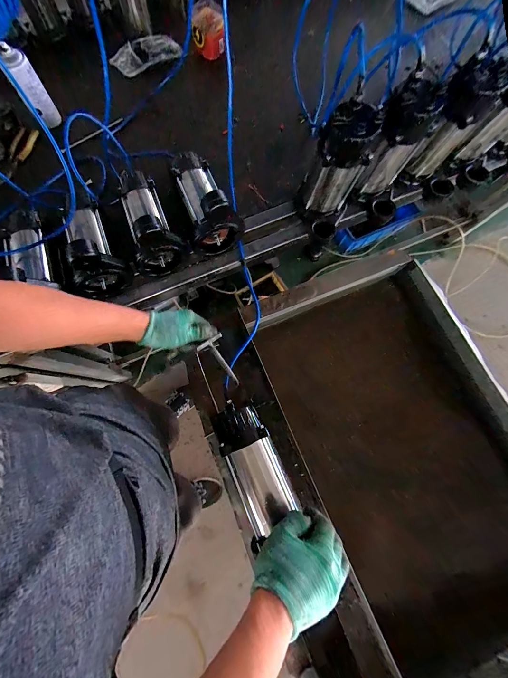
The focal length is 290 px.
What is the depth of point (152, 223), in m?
0.575
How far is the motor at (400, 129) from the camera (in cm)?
59.4
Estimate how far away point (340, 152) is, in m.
0.535
